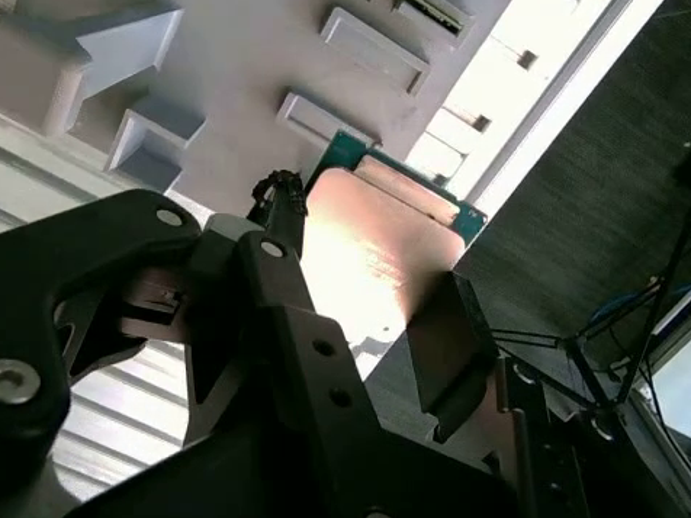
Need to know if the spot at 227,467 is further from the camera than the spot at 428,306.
No
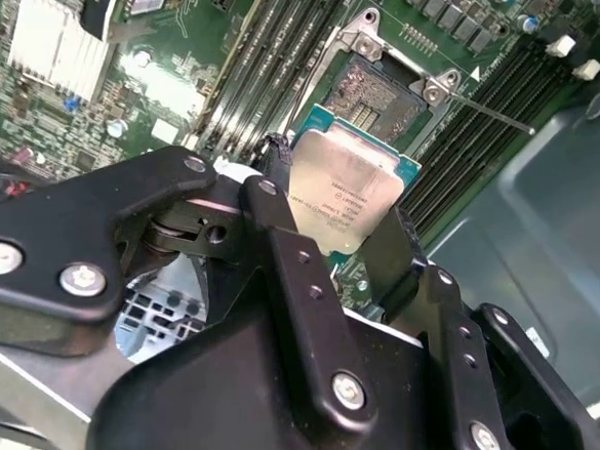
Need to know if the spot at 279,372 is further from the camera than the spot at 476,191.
No
